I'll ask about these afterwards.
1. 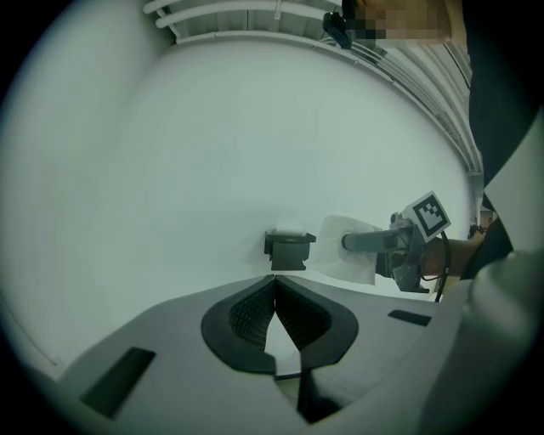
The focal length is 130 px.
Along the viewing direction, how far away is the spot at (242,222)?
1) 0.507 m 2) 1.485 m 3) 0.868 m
1
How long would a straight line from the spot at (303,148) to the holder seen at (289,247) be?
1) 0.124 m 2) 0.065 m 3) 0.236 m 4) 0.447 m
4
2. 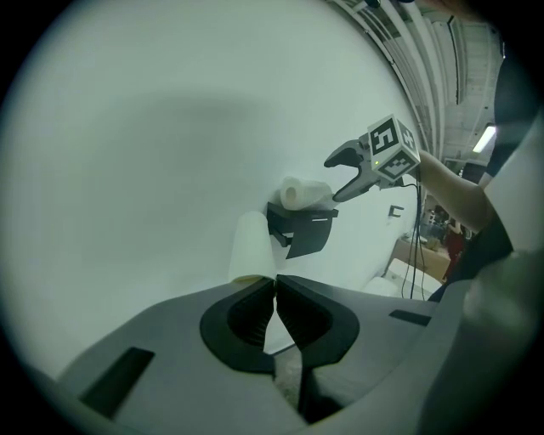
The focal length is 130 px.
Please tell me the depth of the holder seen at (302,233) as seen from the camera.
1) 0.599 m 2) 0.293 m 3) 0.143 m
2
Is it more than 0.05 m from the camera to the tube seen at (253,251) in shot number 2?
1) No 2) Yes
2
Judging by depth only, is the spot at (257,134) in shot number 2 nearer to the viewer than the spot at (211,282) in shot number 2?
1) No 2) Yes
2
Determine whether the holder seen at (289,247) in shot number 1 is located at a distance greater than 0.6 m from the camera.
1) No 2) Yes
1
